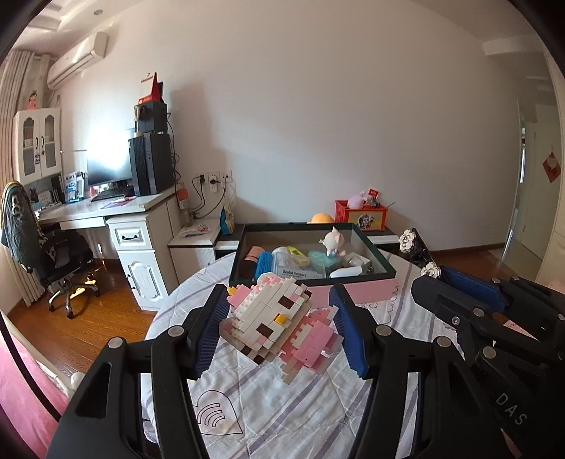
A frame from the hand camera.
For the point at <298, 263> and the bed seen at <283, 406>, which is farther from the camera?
The point at <298, 263>
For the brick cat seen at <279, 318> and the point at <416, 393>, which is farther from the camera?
The point at <416, 393>
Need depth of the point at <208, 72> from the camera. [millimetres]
About 1157 millimetres
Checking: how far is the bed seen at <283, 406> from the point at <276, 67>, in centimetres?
About 165.0 centimetres
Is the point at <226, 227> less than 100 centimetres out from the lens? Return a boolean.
False
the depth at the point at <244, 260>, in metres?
About 0.405 metres
